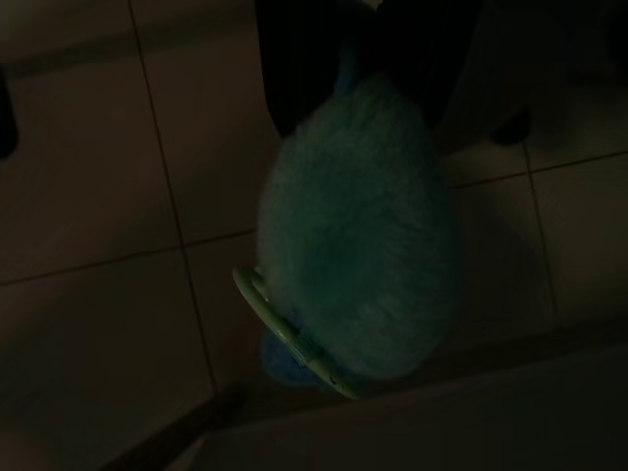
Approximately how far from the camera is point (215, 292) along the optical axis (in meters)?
0.603

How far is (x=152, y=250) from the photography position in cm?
60.4

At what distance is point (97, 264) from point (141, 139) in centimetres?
20.8

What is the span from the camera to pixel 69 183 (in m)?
0.605

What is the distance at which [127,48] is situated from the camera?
0.585 m

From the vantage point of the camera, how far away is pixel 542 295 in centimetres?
58.1

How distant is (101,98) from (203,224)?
0.820 ft

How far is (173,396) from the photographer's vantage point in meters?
0.608

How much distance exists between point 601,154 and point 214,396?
683 mm

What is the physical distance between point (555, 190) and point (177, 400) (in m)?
0.665

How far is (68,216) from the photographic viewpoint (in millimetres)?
608

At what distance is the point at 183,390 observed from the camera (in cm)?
60.7

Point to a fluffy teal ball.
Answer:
(357,245)

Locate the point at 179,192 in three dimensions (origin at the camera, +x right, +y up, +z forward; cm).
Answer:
(-20.7, 7.6, 59.5)

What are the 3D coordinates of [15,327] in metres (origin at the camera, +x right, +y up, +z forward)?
(-0.479, -0.136, 0.616)
